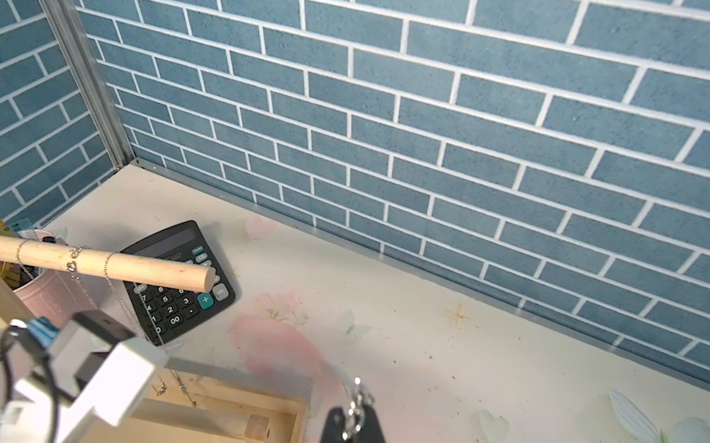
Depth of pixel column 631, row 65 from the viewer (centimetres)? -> Measured from the camera, pixel column 631, row 65 is 35.7 cm away.
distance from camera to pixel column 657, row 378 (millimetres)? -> The depth of pixel column 657, row 378 is 532 mm.
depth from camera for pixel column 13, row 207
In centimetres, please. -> Along the camera's viewing axis, pixel column 13, row 207 is 64.5 cm out.
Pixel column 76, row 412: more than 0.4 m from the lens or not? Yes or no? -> no
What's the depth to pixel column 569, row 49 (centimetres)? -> Looking through the camera, pixel column 569, row 49 is about 36.7 cm away.
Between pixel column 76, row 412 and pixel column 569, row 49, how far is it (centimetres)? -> The direct distance between pixel column 569, row 49 and pixel column 76, row 412 works out to 44.1 cm.
